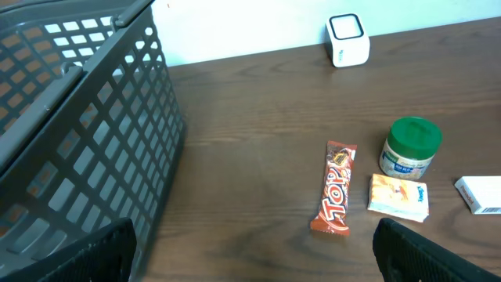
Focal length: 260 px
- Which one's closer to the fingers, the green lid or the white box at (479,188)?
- The green lid
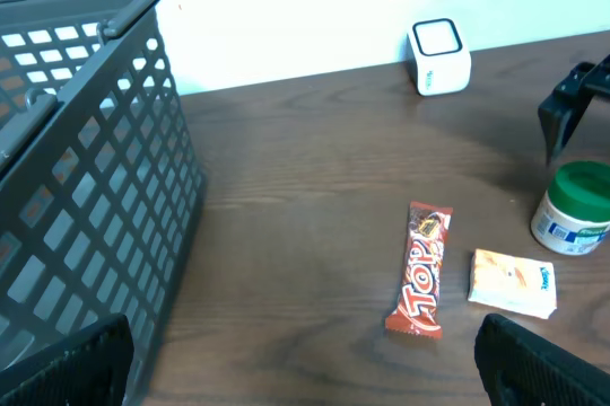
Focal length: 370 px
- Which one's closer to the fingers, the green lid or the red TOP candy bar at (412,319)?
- The red TOP candy bar
